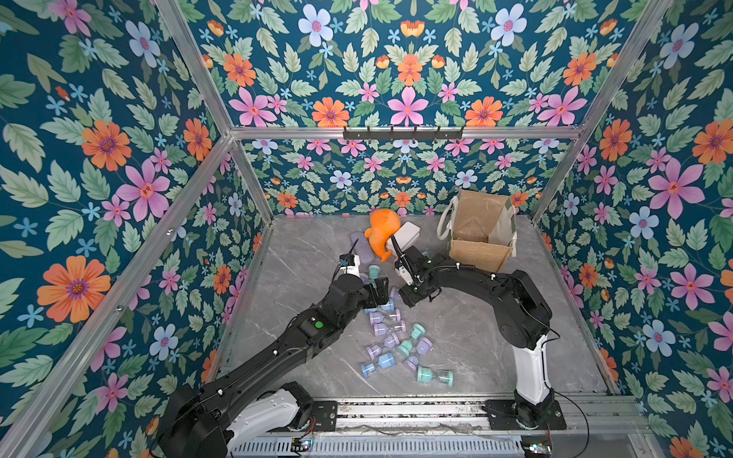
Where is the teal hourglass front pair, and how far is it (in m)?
(423, 374), 0.789 m
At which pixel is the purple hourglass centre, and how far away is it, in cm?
(374, 350), 83.4 cm
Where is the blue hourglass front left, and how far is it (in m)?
(366, 368), 0.800 m
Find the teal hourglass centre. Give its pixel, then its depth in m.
(418, 330), 0.883 m
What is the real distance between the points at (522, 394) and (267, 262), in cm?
94.7
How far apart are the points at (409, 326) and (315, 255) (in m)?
0.46
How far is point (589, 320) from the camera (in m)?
0.96
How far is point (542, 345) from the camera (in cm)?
57.3
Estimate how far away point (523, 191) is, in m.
1.17
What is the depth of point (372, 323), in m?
0.89
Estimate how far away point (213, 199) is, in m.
0.91
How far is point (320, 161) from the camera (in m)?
1.05
